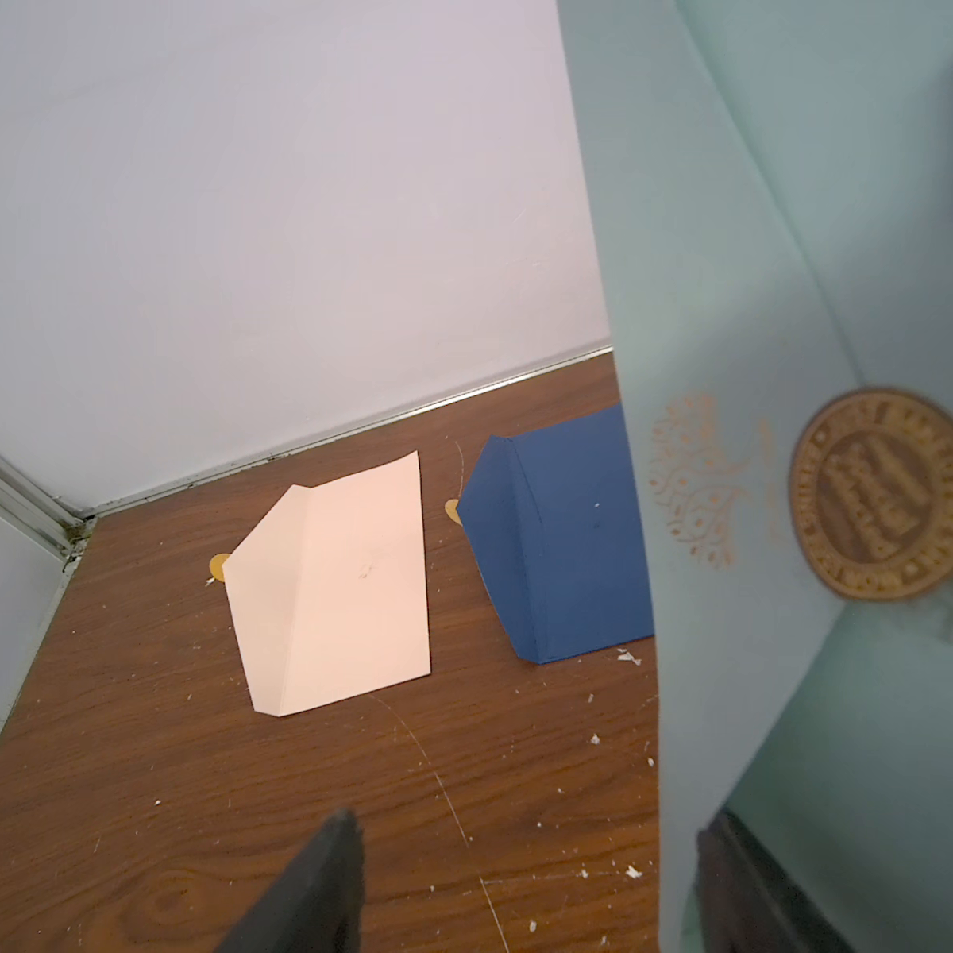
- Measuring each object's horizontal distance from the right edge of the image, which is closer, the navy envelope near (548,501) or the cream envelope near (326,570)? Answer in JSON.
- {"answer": "the navy envelope"}
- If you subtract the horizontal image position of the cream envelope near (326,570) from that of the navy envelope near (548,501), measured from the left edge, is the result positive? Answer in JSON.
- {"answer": "yes"}
